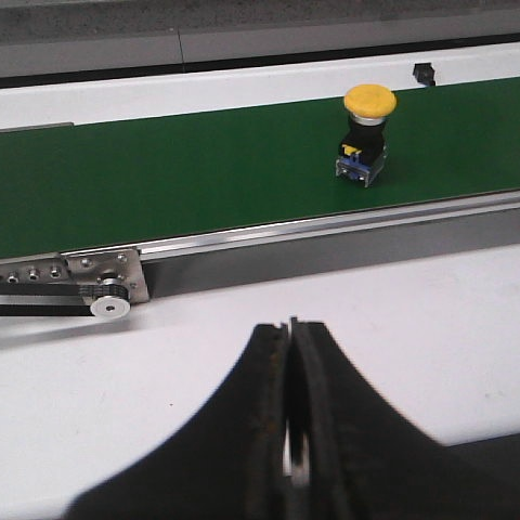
Camera-to-yellow button @ column 374, row 102 range, in centimetres? Roughly is fine. 38cm or so.
To pick up the yellow button @ column 374, row 102, how wide is it across, in centimetres? Roughly is fine. Close to 4cm.
